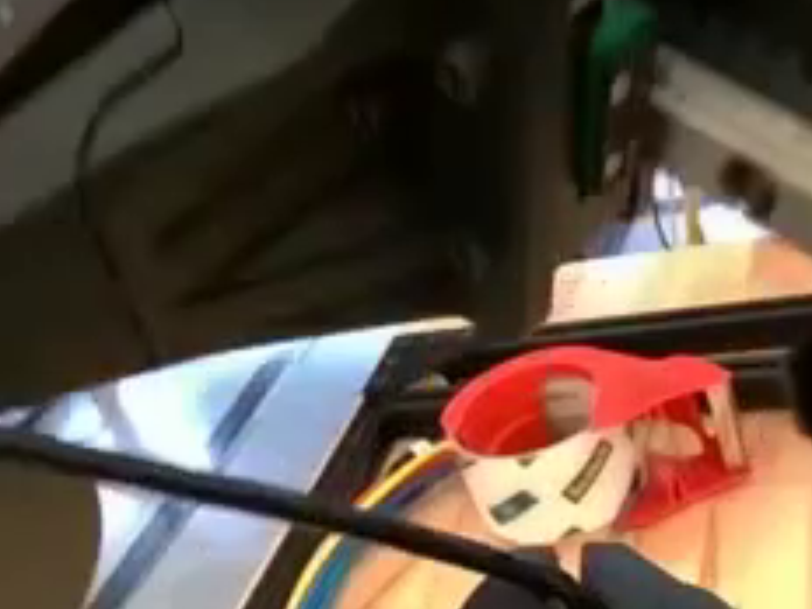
> What gripper opening do I need for the red tape dispenser?
A: 0.12 m
B: 0.21 m
A
> Checking: how far is the red tape dispenser from my camera right now?
A: 0.50 m
B: 0.32 m
A
